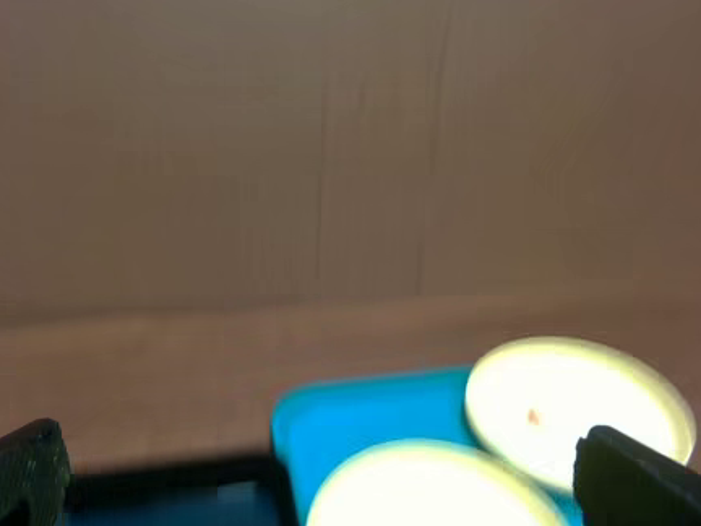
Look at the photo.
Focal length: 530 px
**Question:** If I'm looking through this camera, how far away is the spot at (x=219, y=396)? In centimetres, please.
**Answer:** 51.8 centimetres.

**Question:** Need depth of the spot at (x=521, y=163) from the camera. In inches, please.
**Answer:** 27.9 inches.

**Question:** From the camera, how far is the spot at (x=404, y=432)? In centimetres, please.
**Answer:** 48.5 centimetres.

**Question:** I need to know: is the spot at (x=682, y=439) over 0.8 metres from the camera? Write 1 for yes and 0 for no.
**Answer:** 0

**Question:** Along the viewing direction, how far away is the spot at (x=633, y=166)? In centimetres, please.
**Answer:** 76.2 centimetres.

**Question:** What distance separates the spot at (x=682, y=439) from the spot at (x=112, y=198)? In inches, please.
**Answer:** 23.9 inches.

